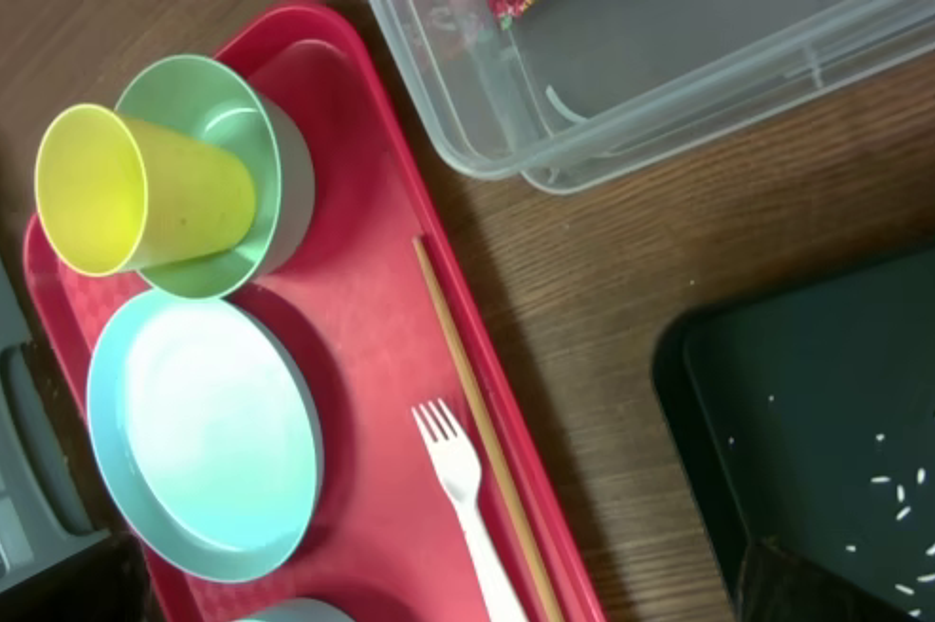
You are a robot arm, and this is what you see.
Query: Scanning the image from right to left, would you reach the yellow cup after or before the gripper?
Result: after
Query: From which side should air be blown at the black tray at column 820, row 366 to move it away from the photo's middle, right or left?
Result: left
